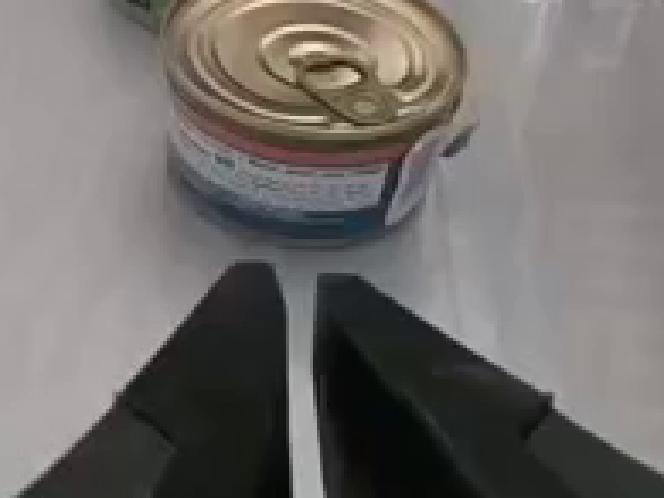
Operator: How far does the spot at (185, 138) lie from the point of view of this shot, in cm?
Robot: 30.1
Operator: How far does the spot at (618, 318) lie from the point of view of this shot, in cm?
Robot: 30.5
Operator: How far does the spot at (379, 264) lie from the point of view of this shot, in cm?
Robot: 30.8
